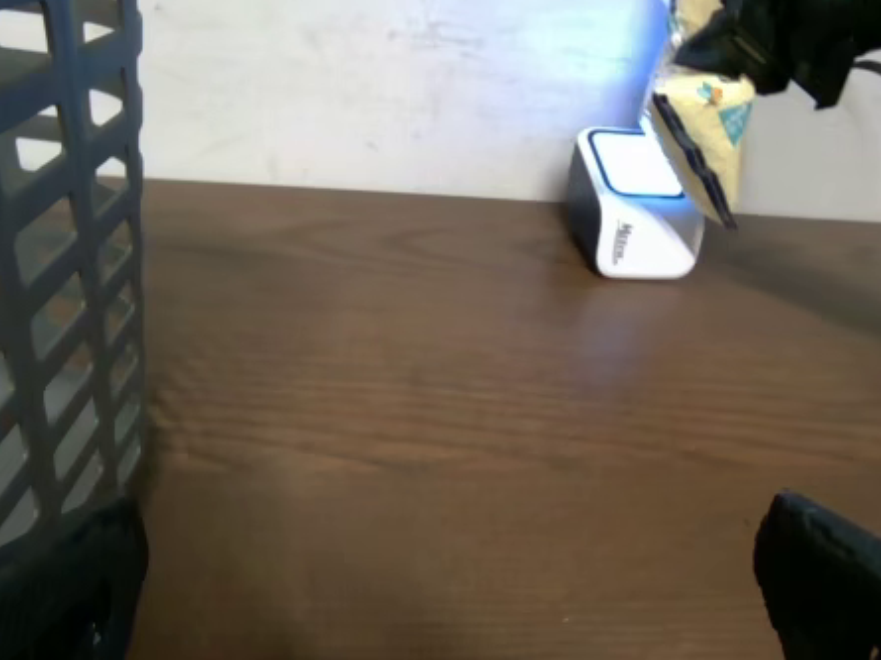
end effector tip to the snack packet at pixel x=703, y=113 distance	390 mm
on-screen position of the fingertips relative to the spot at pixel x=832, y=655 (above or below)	above
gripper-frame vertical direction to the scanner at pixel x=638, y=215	down
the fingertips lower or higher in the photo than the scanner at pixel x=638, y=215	lower
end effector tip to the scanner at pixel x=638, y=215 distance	418 mm
